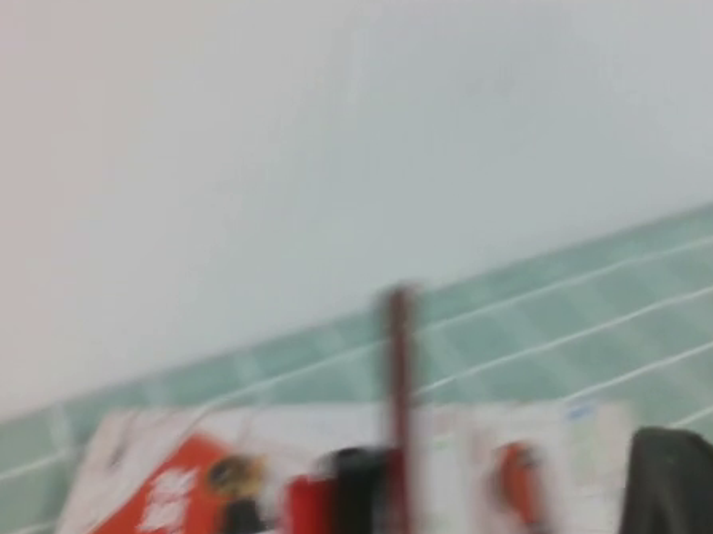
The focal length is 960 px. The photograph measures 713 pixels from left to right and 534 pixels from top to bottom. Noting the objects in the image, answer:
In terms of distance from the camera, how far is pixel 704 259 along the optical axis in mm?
624

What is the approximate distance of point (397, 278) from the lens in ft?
1.891

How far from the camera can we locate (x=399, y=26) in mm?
486

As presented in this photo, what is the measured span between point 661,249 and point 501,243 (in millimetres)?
115

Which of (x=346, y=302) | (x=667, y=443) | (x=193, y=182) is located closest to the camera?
(x=667, y=443)

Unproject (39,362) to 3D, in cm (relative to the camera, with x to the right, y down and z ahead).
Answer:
(-16.2, 4.9, 49.2)

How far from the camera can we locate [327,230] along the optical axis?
0.533 meters

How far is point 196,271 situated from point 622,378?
23.3 centimetres

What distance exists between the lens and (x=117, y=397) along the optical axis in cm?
51.1

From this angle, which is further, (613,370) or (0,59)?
(613,370)

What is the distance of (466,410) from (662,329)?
14.5 cm

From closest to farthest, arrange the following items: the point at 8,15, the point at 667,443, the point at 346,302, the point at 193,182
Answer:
the point at 667,443 → the point at 8,15 → the point at 193,182 → the point at 346,302

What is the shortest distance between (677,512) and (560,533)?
13.24 inches

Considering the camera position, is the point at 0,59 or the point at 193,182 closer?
the point at 0,59

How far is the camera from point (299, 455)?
0.463 meters

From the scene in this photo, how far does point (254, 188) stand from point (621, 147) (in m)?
0.243

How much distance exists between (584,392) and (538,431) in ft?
0.161

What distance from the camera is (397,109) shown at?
51.3 cm

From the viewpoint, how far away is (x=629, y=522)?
4.57 inches

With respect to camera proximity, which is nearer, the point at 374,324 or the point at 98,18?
the point at 98,18

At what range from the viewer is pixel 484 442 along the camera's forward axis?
1.512 ft

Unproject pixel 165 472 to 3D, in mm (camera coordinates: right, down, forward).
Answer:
(-89, 96, 449)

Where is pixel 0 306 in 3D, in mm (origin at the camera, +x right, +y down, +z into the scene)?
(-172, 19, 467)
